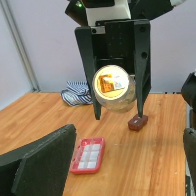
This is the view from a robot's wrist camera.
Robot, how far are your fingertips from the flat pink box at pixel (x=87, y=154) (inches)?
14.0 inches
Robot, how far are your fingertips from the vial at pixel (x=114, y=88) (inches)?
2.5 inches
